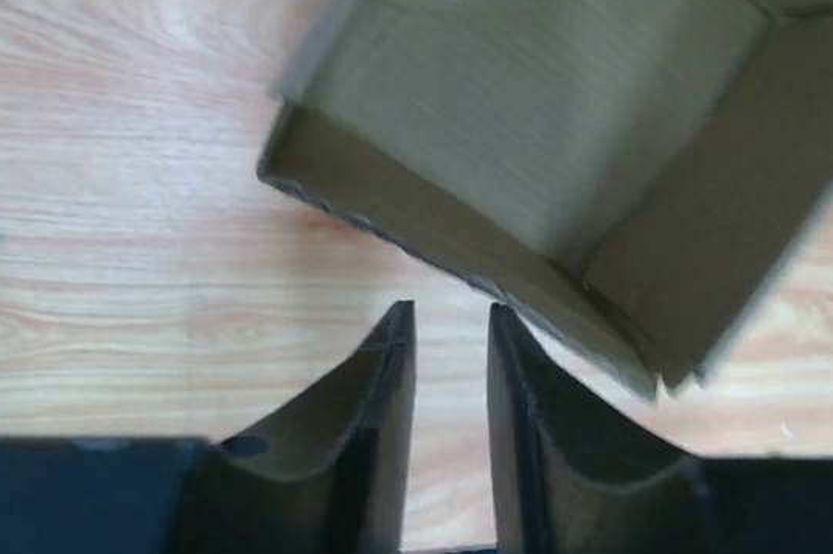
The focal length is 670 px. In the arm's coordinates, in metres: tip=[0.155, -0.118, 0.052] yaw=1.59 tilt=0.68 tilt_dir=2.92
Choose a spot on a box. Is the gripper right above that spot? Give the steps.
Box: at (594, 123)
Where the gripper would land: (419, 257)
Offset right in the image ≈ 0.051 m
Offset up in the image ≈ 0.039 m
Image right, in the arm's axes = (cos(yaw), sin(yaw)) = (cos(1.59), sin(1.59)) = (-0.019, 1.000)
Image up, in the arm's axes = (-sin(yaw), cos(yaw)) = (-1.000, -0.019)
Move = offset right × image right + offset up × image up = 0.051 × (-0.019, 1.000) + 0.039 × (-1.000, -0.019) = (-0.040, 0.050) m
Goal = tip + move = (0.155, -0.118) + (-0.040, 0.050) = (0.115, -0.068) m
Length of the move = √((-0.040)² + 0.050²) = 0.064 m
Lined up (within 0.02 m)? 0.064 ≥ 0.02, so no
